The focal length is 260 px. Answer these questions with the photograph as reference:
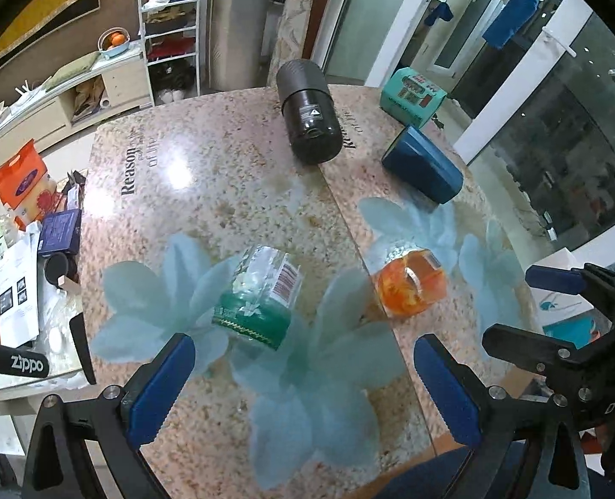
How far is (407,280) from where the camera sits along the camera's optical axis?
0.781ft

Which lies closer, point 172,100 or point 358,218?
point 358,218

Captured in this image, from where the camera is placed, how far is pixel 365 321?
26.6cm

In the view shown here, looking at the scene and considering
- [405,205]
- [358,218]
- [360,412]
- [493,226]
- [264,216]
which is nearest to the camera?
[360,412]

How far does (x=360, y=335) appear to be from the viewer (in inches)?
10.17

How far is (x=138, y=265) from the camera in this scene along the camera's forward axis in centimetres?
23.7

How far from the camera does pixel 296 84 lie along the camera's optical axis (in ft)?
1.008

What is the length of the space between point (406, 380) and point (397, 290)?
0.104 metres

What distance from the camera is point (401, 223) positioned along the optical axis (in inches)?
13.00

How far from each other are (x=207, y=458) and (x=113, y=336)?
0.151 m

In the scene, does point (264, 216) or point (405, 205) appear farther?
point (405, 205)

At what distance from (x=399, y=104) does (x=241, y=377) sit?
18.12 inches

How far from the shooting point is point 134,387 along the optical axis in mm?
64

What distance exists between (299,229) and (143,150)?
0.819 feet

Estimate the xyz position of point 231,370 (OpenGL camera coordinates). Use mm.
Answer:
(-71, -112, -218)

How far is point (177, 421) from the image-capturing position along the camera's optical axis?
0.184 m

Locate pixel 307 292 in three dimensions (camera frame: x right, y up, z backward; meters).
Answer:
(0.000, -0.044, -0.265)

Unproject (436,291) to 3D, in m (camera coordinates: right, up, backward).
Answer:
(0.130, -0.041, -0.239)

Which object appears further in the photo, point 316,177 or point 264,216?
point 316,177

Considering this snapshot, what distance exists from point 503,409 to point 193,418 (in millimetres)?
242

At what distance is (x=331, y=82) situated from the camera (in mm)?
1551

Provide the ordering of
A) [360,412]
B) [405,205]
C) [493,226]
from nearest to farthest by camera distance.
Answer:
1. [360,412]
2. [405,205]
3. [493,226]

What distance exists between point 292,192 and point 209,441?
0.288 m
